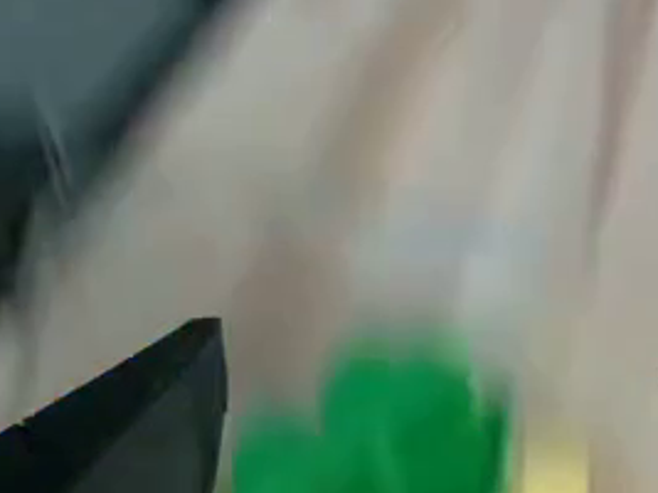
> Relative to the surface at x=587, y=407, how far back does the surface at x=486, y=48 sit? Answer in inches. Answer in JSON.
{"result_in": 3.5}
> Estimate how far from the lens the surface at x=218, y=240 is. Answer in inches. Answer in JSON.
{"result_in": 12.0}
> Which is nearest the camera out of the surface at x=213, y=252 and the surface at x=274, y=486? Answer in JSON.
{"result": "surface at x=274, y=486"}
> Could you estimate how far the surface at x=314, y=375 is from the camera? Answer in inches. Answer in JSON.
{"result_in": 11.1}
